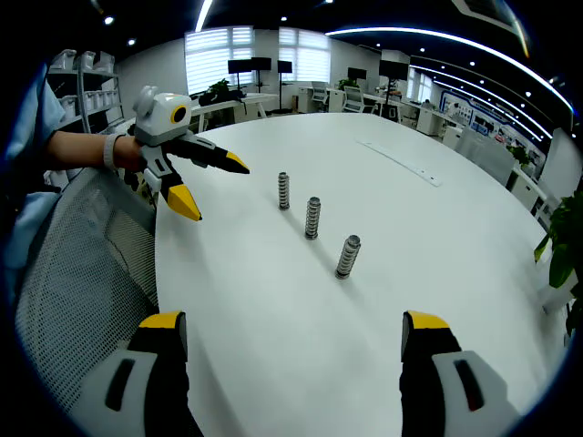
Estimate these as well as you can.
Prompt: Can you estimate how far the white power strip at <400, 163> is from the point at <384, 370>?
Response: 49.3 centimetres

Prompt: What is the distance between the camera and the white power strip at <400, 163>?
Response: 45.4 centimetres

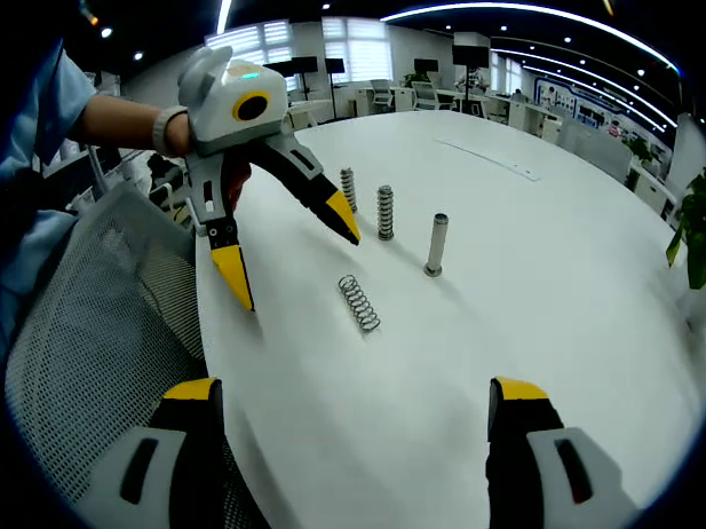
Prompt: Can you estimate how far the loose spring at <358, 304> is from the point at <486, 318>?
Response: 10.8 centimetres

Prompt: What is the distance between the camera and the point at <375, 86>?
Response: 340.2 centimetres

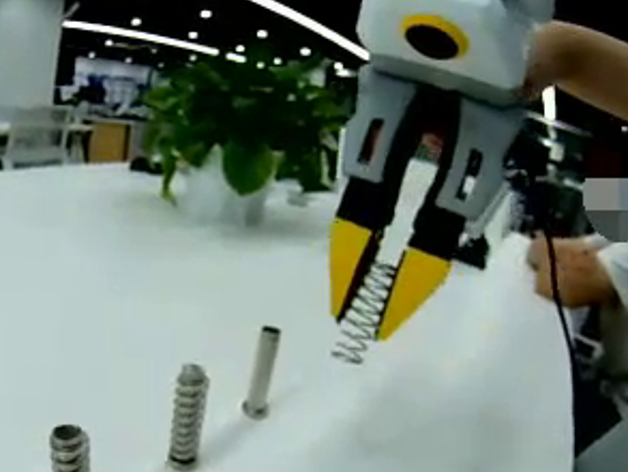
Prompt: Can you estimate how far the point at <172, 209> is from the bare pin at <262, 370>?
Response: 55.7 centimetres

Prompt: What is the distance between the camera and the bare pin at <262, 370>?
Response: 26.3 centimetres

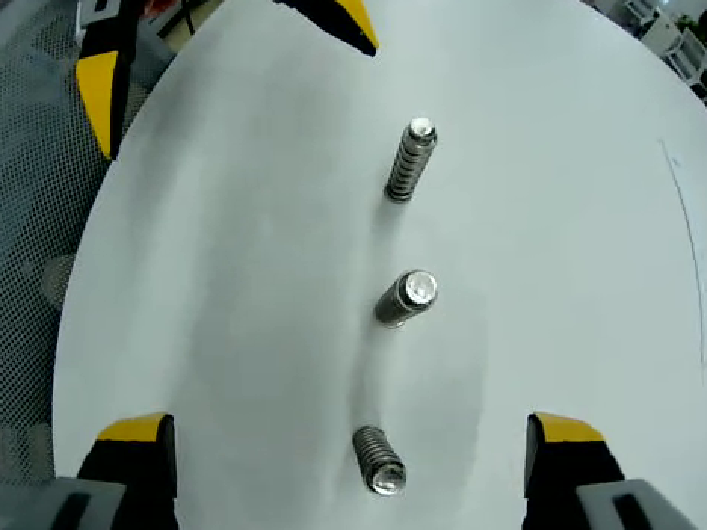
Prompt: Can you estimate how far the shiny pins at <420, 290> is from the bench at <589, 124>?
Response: 28.7 centimetres

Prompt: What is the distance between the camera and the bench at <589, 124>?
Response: 23.2 centimetres

